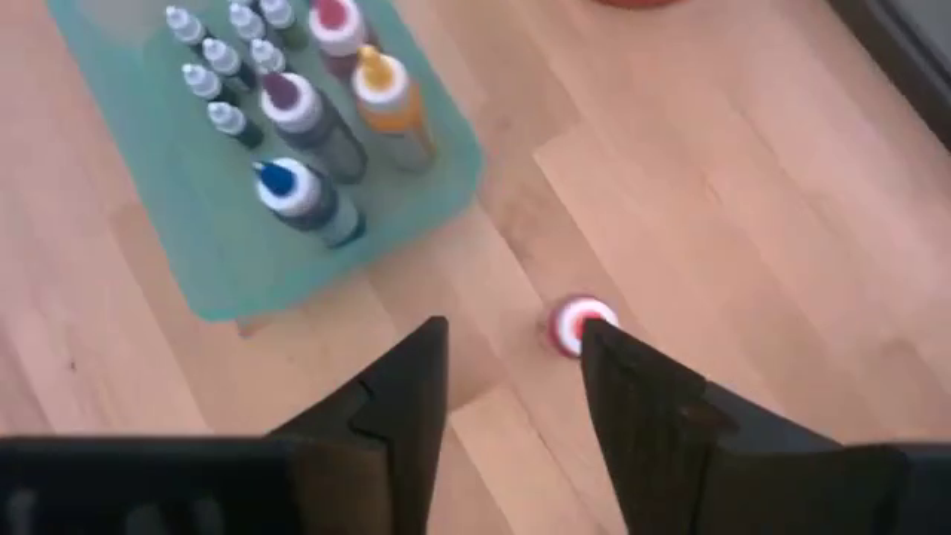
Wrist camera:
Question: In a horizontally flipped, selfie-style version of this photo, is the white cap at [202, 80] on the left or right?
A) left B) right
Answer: B

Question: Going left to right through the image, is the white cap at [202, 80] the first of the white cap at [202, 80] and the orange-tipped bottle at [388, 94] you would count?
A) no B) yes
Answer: B

